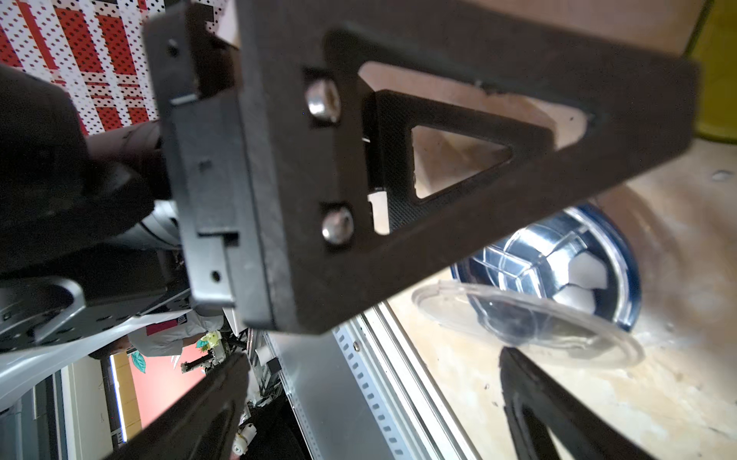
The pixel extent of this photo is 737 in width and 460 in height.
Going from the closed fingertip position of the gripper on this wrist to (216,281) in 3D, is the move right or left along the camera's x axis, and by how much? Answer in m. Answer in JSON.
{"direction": "left", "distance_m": 0.038}

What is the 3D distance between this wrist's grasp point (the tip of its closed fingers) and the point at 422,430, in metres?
0.186

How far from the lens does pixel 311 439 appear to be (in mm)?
536

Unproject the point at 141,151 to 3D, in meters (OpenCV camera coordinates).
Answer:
(-0.083, -0.025, 0.093)

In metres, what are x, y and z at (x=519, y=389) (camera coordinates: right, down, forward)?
(0.050, 0.052, 0.087)

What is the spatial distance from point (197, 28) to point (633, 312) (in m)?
0.158

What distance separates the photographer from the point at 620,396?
11.2 cm

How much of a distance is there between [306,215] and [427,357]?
0.628 feet

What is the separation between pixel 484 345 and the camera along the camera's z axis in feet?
0.524

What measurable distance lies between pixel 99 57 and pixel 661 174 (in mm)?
539

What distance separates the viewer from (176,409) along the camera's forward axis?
7.1 cm

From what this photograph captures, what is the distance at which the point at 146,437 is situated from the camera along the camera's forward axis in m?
0.062

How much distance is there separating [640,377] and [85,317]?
24.4 centimetres

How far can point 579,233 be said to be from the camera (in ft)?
0.336

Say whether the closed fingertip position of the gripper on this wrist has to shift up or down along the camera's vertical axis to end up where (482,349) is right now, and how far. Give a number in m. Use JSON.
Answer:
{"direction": "down", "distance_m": 0.021}

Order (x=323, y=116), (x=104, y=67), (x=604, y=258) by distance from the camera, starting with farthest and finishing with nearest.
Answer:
(x=104, y=67)
(x=604, y=258)
(x=323, y=116)

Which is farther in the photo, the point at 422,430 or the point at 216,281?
the point at 422,430

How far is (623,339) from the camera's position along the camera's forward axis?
101mm

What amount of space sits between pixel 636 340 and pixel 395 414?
21.3 cm

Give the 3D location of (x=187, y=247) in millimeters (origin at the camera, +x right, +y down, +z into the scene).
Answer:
(-45, 5, 63)

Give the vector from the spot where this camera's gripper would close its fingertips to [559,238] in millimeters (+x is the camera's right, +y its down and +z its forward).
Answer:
(79, -46, 13)

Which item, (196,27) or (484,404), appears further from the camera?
(484,404)

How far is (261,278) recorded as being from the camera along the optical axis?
0.176ft

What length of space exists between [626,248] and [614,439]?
2.47 inches

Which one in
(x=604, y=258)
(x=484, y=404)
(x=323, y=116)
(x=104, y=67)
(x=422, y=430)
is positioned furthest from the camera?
(x=104, y=67)

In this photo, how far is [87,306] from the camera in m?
0.114

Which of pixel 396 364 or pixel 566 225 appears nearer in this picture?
pixel 566 225
